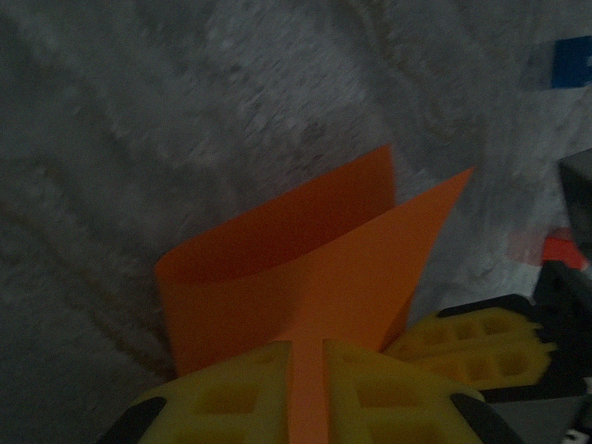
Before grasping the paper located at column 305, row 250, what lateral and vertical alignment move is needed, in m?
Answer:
0.000 m left, then 0.016 m up
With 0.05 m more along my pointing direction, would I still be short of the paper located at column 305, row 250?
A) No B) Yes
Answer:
A
